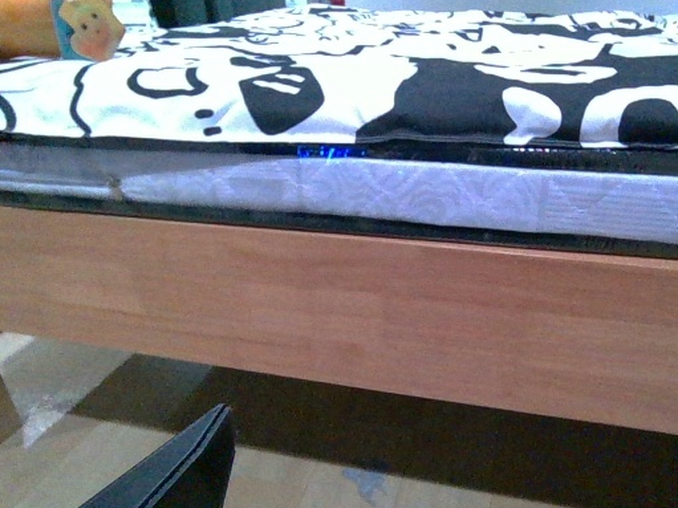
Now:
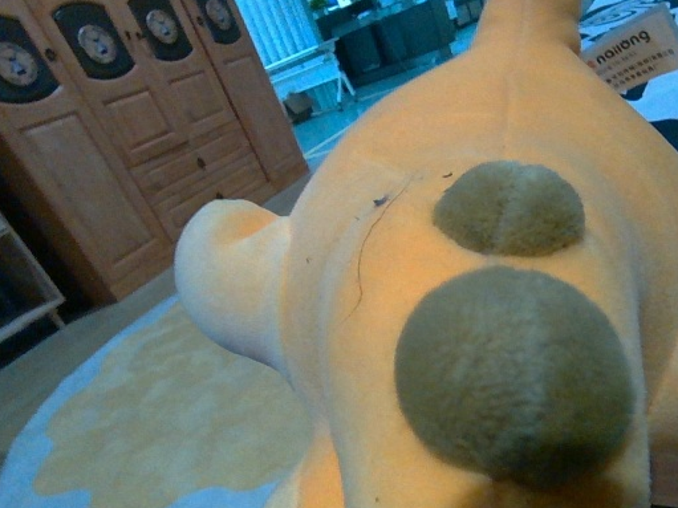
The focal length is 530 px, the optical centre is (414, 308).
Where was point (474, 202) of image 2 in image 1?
out of view
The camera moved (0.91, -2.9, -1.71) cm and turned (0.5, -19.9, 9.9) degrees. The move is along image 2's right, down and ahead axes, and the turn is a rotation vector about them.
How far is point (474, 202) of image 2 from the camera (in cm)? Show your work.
In image 1: out of view, so can't triangulate
Depth ≈ 7.2 cm
